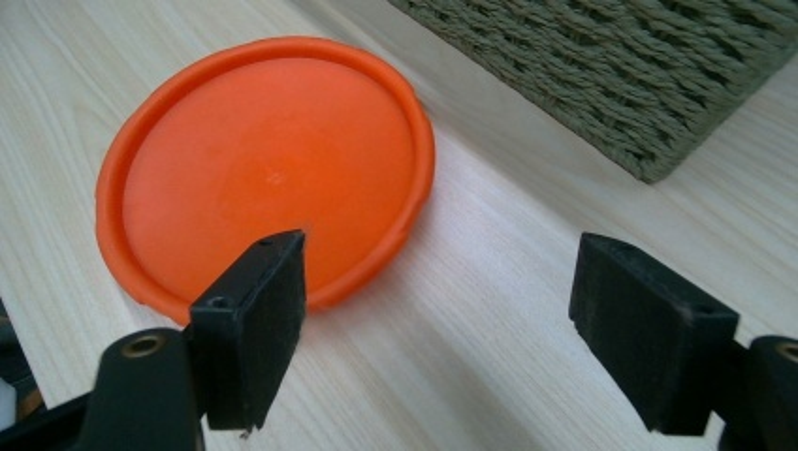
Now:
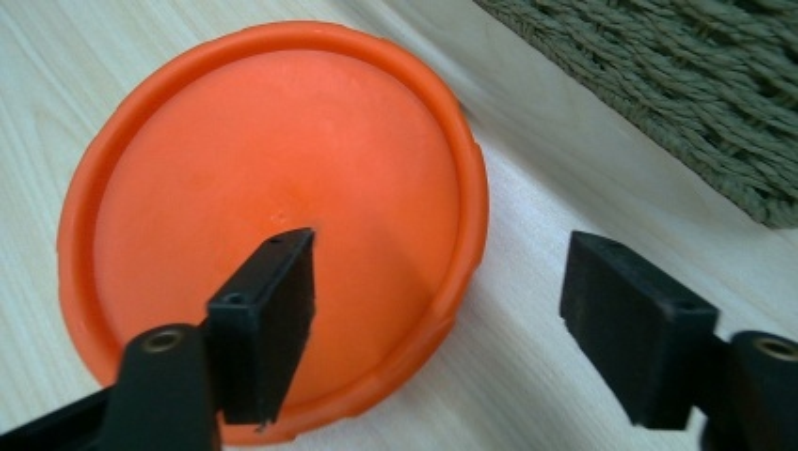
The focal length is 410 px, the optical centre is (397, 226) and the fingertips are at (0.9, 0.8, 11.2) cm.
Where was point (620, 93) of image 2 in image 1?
[535, 89]
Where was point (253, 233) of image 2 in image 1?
[252, 191]
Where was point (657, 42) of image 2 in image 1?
[552, 47]
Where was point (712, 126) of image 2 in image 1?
[595, 106]
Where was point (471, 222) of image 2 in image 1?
[422, 170]
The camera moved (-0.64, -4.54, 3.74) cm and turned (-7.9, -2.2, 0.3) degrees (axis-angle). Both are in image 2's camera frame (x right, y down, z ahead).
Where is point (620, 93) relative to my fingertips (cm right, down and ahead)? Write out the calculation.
In image 1: (535, 89)
Lens distortion: small
With the camera's turn undone = (535, 89) rotated by (7.9, 2.2, -0.3) degrees = (561, 19)
Disparity in y = 19 - 93 = -74 px
Pixels from centre = 19 - 226 = -207 px
Depth = (focal length · move down - pixels from centre · move ahead) / disparity = (410 · (-4.54) - (-207) · 3.74) / (-74) = (-1861.4 - (-774.18)) / (-74) = -1087.22 / (-74) = 14.7 cm
Right of the camera ≈ 8.1 cm
Down from the camera ≈ -4.9 cm
From the fingertips = (right, down, depth) - fingertips = (8.1, -4.9, 14.7) - (0.9, 0.8, 11.2) = (7.2, -5.7, 3.5) cm
Between the fingers? no
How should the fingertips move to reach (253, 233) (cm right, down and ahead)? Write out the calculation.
In image 1: (252, 191)
Lens distortion: small
With the camera's turn undone = (252, 191) rotated by (7.9, 2.2, -0.3) degrees = (266, 135)
Disparity in y = 135 - 233 = -98 px
Pixels from centre = 135 - 226 = -91 px
Depth = (focal length · move down - pixels from centre · move ahead) / disparity = (410 · (-4.54) - (-91) · 3.74) / (-98) = (-1861.4 - (-340.34)) / (-98) = -1521.06 / (-98) = 15.5 cm
Right of the camera = (x - centre x) · depth / focal length = (253 - 397) · 15.5 / 410 = -5.4 cm
Down from the camera = (y - centre y) · depth / focal length = (233 - 226) · 15.5 / 410 = 0.3 cm
From the fingertips = (right, down, depth) - fingertips = (-5.4, 0.3, 15.5) - (0.9, 0.8, 11.2) = (-6.3, -0.5, 4.3) cm
Between the fingers? no
